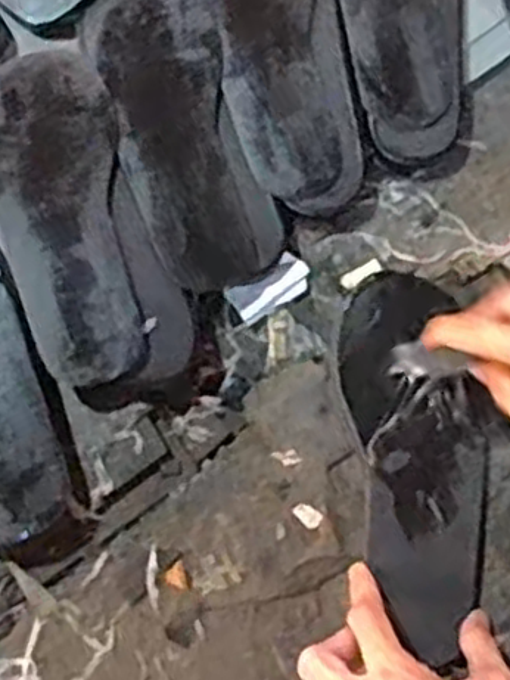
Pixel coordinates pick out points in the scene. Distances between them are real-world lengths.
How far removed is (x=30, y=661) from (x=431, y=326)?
30.4 centimetres

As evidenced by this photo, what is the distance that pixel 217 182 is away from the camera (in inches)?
23.99

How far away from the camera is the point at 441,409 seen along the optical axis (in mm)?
591

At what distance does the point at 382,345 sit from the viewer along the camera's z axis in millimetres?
599

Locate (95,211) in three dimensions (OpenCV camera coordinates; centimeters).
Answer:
(-10.1, -8.1, 58.0)

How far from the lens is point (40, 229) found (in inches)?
22.44

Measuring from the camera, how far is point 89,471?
1.865ft

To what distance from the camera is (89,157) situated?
0.591 meters

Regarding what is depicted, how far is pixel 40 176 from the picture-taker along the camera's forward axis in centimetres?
58.0

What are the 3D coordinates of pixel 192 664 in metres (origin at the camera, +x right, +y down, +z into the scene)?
(-0.037, 0.189, 0.559)

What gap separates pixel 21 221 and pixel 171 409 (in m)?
0.151

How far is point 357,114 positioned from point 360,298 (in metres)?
0.131

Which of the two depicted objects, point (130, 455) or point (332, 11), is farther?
point (332, 11)

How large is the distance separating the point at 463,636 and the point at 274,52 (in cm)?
39.2

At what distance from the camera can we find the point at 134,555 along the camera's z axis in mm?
565

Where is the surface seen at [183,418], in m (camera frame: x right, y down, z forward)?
(-0.045, 0.049, 0.595)

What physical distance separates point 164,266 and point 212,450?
0.392 feet

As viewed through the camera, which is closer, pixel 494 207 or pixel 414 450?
pixel 414 450

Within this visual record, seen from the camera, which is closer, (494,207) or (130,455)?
(130,455)

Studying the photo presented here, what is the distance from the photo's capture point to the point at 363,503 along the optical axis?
0.586 metres

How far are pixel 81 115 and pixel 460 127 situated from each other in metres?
0.268
